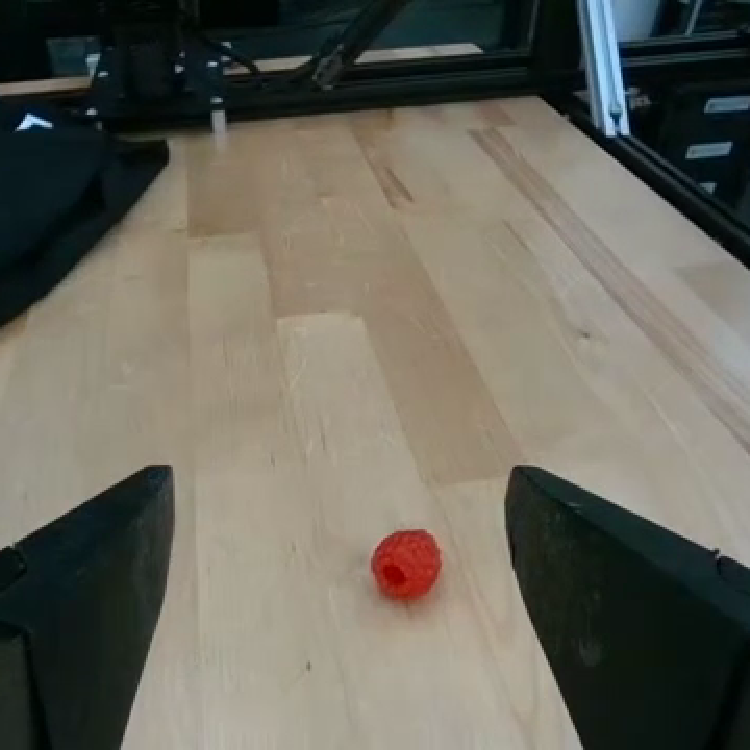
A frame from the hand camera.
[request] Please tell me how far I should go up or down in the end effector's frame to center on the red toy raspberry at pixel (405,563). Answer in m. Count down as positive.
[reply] +0.082
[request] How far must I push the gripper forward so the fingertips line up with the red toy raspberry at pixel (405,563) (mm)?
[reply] 100
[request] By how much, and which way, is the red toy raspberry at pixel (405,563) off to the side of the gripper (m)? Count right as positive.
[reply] +0.031
